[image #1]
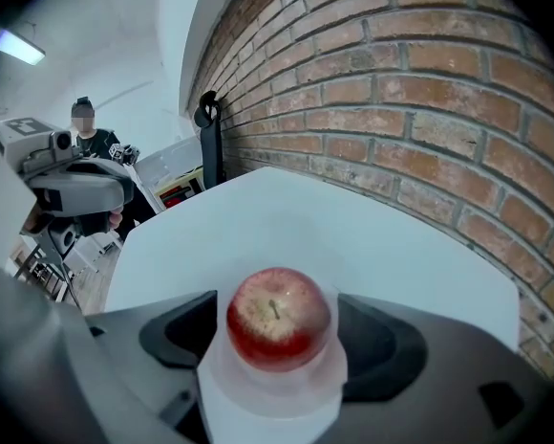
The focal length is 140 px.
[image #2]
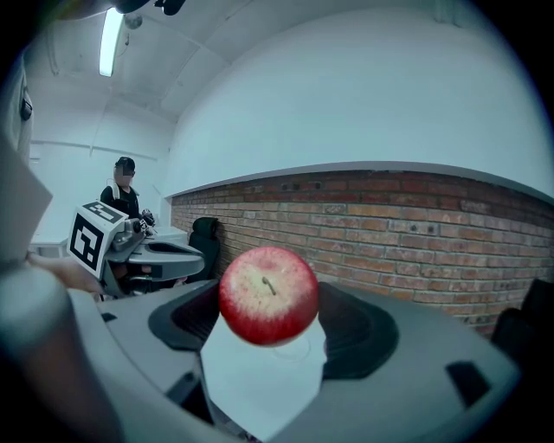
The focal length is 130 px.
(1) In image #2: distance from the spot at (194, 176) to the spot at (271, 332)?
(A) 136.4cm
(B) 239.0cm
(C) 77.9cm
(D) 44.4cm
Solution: A
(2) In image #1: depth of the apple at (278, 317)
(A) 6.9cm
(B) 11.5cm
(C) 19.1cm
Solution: A
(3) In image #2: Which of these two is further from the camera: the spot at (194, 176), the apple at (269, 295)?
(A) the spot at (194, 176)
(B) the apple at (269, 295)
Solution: A
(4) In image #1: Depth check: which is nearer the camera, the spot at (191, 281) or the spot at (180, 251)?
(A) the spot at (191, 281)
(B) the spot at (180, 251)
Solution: A
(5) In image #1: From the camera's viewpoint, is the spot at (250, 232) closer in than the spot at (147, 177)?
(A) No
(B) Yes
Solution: B
